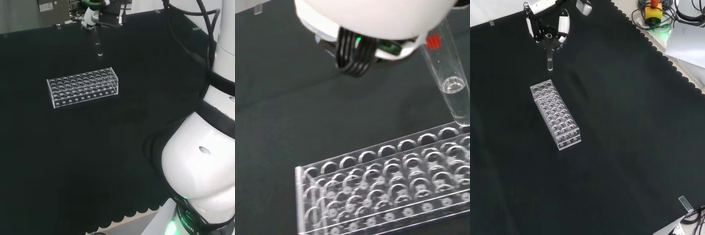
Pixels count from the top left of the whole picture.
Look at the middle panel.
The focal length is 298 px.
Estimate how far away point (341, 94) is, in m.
0.506
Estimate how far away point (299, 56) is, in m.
0.593
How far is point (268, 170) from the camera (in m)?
0.460
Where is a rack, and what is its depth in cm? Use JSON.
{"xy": [408, 188], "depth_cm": 37.6}
